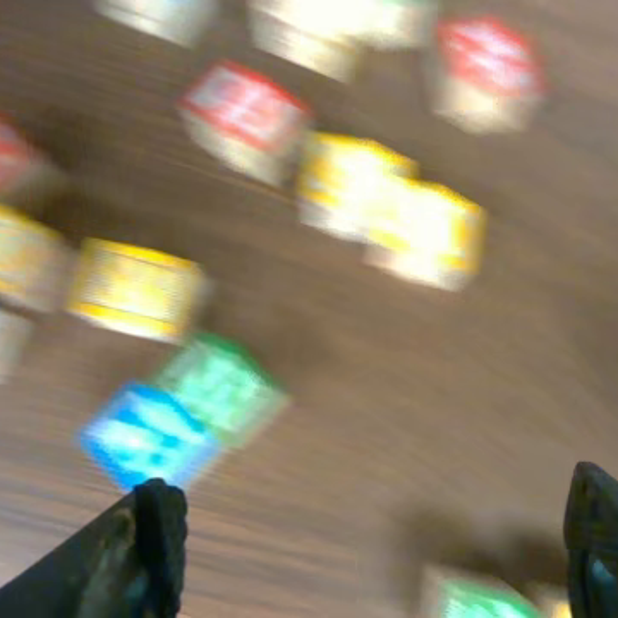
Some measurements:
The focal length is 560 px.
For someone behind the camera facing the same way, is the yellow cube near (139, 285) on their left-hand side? Yes
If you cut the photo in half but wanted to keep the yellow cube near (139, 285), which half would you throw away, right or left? Right
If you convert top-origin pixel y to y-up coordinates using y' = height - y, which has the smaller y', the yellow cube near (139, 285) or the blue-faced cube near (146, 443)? The blue-faced cube
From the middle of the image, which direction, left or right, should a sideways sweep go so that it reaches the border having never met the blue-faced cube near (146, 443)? Right
